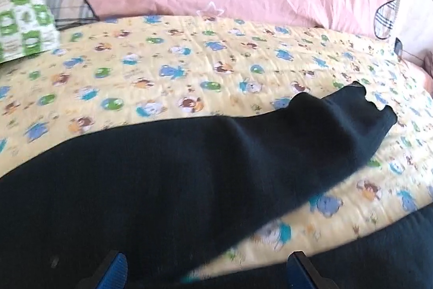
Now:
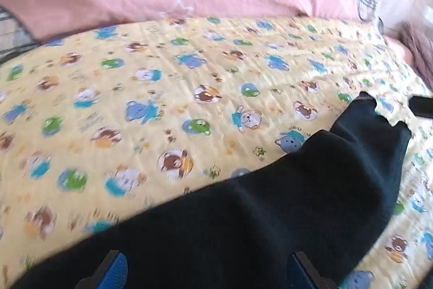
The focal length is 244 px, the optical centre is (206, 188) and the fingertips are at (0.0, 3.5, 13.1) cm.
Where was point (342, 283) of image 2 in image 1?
[312, 201]
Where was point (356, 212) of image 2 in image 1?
[331, 154]
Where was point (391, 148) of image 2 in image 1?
[373, 120]
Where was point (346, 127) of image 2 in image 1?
[333, 101]
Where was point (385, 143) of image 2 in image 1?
[369, 118]
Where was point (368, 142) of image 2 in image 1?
[352, 115]
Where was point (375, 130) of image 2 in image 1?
[362, 109]
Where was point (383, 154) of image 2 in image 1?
[365, 124]
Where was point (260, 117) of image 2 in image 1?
[261, 86]
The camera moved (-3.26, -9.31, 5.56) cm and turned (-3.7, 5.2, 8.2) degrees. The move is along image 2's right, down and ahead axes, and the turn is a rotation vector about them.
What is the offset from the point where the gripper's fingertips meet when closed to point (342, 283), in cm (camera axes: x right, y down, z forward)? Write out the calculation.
Match in image 1: (312, 201)
Lens distortion: too large to triangulate
Depth by eye ~ 16.6 cm
Right of the camera ~ 11.1 cm
Down from the camera ~ 7.8 cm
Offset = (right, down, depth) - fingertips = (11.1, 7.8, 16.6) - (0.0, 3.5, 13.1) = (11.1, 4.3, 3.5) cm
Between the fingers? no
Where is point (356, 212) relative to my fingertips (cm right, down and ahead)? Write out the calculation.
Match in image 1: (331, 154)
Lens distortion: too large to triangulate
Depth by eye ~ 18.6 cm
Right of the camera ~ 13.4 cm
Down from the camera ~ 2.1 cm
Offset = (right, down, depth) - fingertips = (13.4, 2.1, 18.6) - (0.0, 3.5, 13.1) = (13.4, -1.4, 5.5) cm
Between the fingers? no
